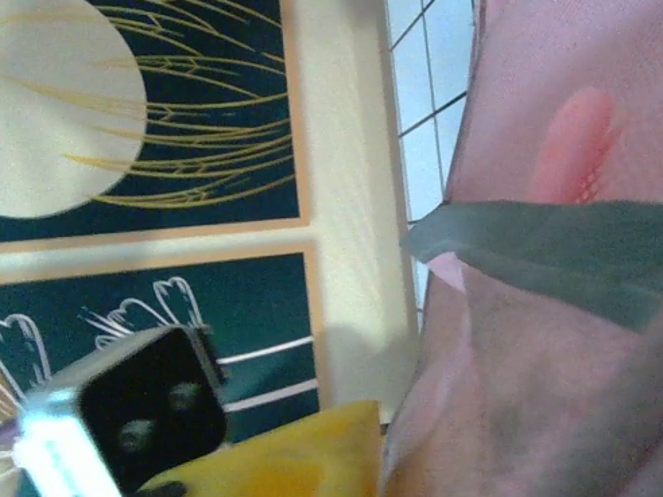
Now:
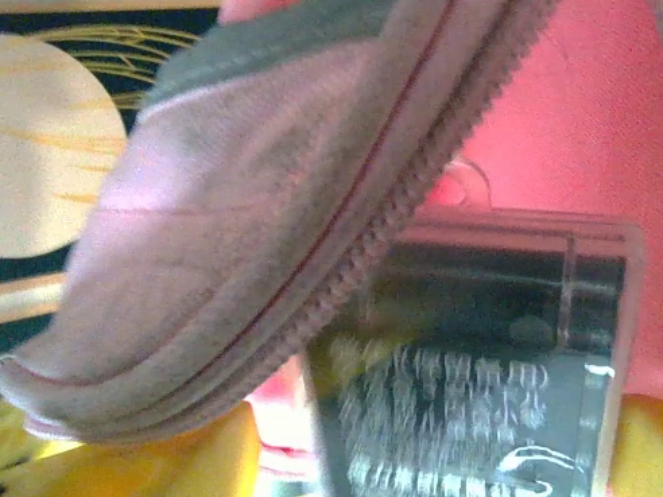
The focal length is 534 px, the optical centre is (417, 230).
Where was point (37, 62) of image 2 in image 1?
[60, 11]
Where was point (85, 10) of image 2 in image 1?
out of view
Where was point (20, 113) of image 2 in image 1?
[37, 64]
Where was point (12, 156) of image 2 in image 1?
[24, 109]
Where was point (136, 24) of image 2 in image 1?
out of view
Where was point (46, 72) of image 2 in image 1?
[69, 23]
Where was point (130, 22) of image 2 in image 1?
out of view
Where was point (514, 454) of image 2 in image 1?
out of view
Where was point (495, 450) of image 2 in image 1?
out of view
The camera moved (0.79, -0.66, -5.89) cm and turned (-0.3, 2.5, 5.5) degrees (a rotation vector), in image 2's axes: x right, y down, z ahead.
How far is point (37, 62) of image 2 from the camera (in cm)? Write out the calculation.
Same point in image 1: (60, 11)
Lens distortion: small
Without the rotation = (60, 11) rotated by (0.3, -2.5, -5.5) degrees = (4, 38)
Parallax in x = 4 - 37 = -33 px
Pixels from centre = 4 - 417 = -413 px
Depth = (focal length * move right - pixels from centre * move ahead) / parallax = (534 * 0.79 - (-413) * (-5.89)) / (-33) = (421.86 - 2432.57) / (-33) = -2010.71 / (-33) = 60.9 cm
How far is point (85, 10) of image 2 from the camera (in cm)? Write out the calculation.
Same point in image 1: out of view, so can't triangulate
Depth ≈ 64.2 cm
